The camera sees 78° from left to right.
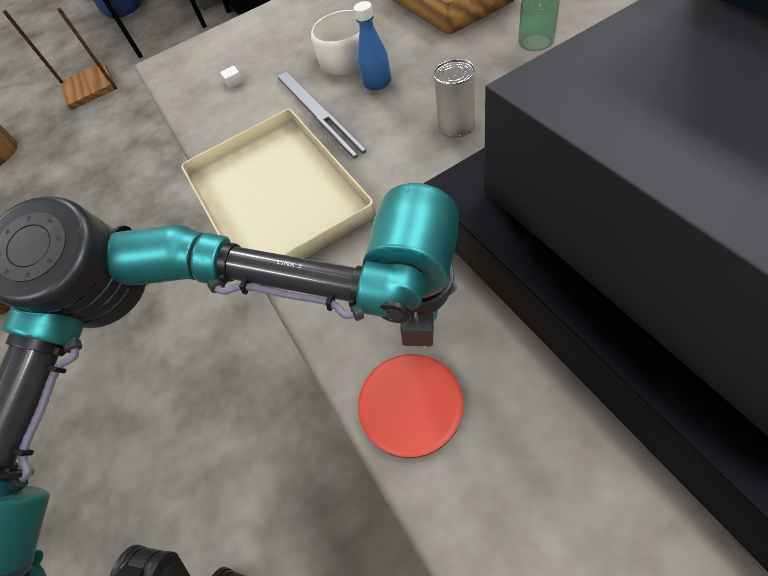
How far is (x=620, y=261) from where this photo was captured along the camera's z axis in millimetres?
406

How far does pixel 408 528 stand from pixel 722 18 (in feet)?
1.816

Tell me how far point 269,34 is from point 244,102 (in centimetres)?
22.7

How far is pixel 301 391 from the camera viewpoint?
5.188ft

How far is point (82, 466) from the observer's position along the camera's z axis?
1.566 meters

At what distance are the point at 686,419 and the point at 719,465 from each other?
3.8cm

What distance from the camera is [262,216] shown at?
69.0 centimetres

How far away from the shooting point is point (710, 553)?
389 mm

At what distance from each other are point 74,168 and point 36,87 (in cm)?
108.0

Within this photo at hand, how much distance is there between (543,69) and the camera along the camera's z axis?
437mm

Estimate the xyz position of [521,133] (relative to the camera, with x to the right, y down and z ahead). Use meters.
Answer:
(0.126, -0.141, 0.430)

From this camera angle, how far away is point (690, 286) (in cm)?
35.2

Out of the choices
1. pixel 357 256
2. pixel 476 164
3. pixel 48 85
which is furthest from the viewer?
pixel 48 85

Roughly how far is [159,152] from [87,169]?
1.314 ft

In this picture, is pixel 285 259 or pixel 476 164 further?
pixel 476 164

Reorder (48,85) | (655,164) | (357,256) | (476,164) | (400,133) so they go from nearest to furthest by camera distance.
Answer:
(655,164), (476,164), (357,256), (400,133), (48,85)

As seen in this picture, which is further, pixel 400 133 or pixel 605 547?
pixel 400 133

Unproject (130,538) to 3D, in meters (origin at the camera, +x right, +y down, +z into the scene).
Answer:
(-0.760, 0.751, 1.413)

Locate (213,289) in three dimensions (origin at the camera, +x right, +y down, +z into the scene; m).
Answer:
(-0.136, 0.001, 0.376)

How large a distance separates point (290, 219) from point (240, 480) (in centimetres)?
108.4

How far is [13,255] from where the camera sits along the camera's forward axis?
35.5 cm

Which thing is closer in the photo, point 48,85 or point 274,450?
point 274,450

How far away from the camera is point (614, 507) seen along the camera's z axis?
419 mm
